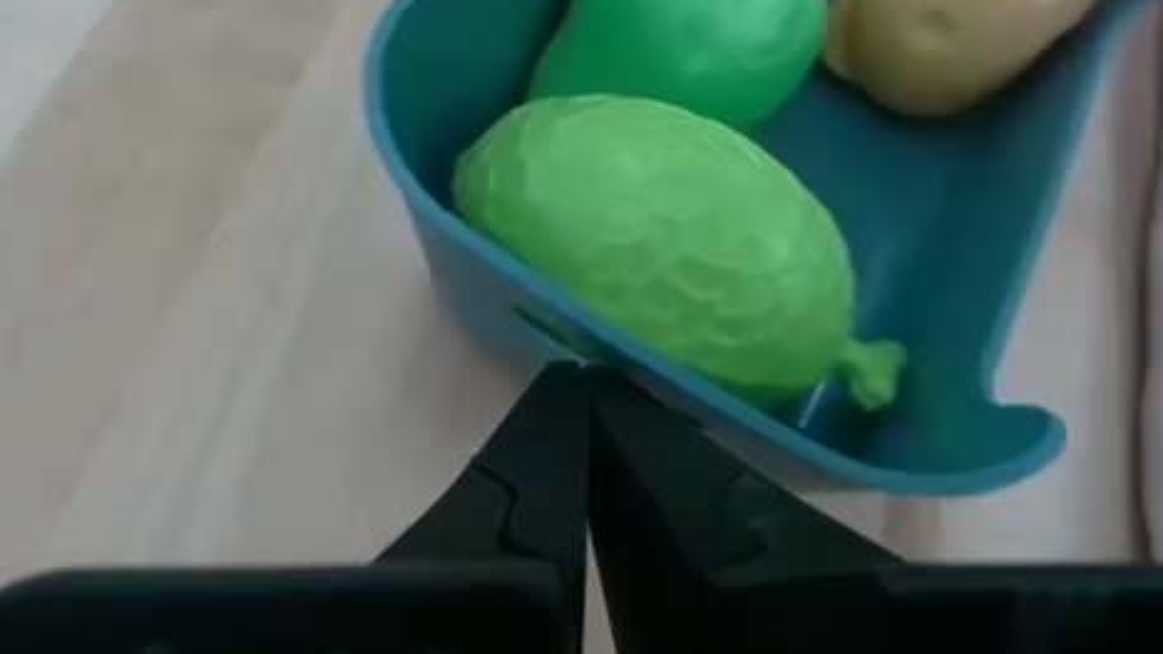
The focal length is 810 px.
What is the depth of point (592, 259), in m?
0.12
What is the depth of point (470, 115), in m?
0.15
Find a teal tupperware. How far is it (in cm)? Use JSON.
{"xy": [938, 192], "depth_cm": 17.1}
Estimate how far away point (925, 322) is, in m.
0.15
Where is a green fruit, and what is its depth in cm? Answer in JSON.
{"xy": [612, 185], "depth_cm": 11.7}
